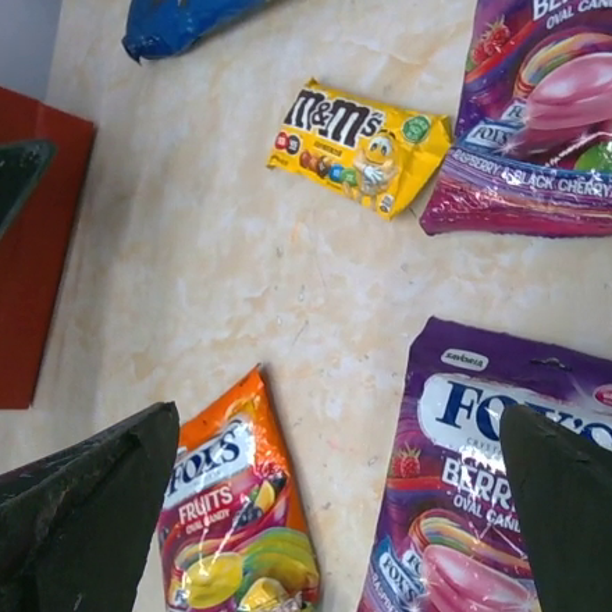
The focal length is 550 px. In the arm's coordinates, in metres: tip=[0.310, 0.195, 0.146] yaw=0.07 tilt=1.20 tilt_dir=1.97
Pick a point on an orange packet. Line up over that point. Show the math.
Orange packet: at (239, 570)
Where the gripper would land: (523, 430)
Offset right in the image: about -0.167 m
Offset up in the image: about -0.079 m
Image right, in the arm's axes = (cos(yaw), sin(yaw)) = (cos(0.07), sin(0.07)) = (0.998, 0.070)
Image up, in the arm's axes = (-sin(yaw), cos(yaw)) = (-0.070, 0.998)
Move = offset right * image right + offset up * image up = -0.167 * (0.998, 0.070) + (-0.079) * (-0.070, 0.998) = (-0.161, -0.091) m
Target = tip + move = (0.310, 0.195) + (-0.161, -0.091) = (0.149, 0.104) m
Length of the move = sqrt((-0.161)^2 + (-0.091)^2) = 0.185 m
Lined up before the move (within 0.02 m)? 0.185 >= 0.02, so no
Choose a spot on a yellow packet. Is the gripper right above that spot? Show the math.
Yellow packet: at (373, 152)
Where the gripper would land: (523, 430)
Offset right in the image: about -0.066 m
Offset up in the image: about 0.153 m
Image right, in the arm's axes = (cos(yaw), sin(yaw)) = (cos(0.07), sin(0.07)) = (0.998, 0.070)
Image up, in the arm's axes = (-sin(yaw), cos(yaw)) = (-0.070, 0.998)
Move = offset right * image right + offset up * image up = -0.066 * (0.998, 0.070) + 0.153 * (-0.070, 0.998) = (-0.077, 0.148) m
Target = tip + move = (0.310, 0.195) + (-0.077, 0.148) = (0.233, 0.343) m
Length of the move = sqrt((-0.077)^2 + 0.148^2) = 0.167 m
Lined up (within 0.02 m)? 0.167 >= 0.02, so no
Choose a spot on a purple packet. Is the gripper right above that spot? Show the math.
Purple packet: at (447, 601)
Where the gripper would land: (523, 430)
Offset right in the image: about -0.029 m
Offset up in the image: about -0.073 m
Image right, in the arm's axes = (cos(yaw), sin(yaw)) = (cos(0.07), sin(0.07)) = (0.998, 0.070)
Image up, in the arm's axes = (-sin(yaw), cos(yaw)) = (-0.070, 0.998)
Move = offset right * image right + offset up * image up = -0.029 * (0.998, 0.070) + (-0.073) * (-0.070, 0.998) = (-0.024, -0.075) m
Target = tip + move = (0.310, 0.195) + (-0.024, -0.075) = (0.286, 0.120) m
Length of the move = sqrt((-0.024)^2 + (-0.075)^2) = 0.079 m
Lined up (within 0.02 m)? 0.079 >= 0.02, so no
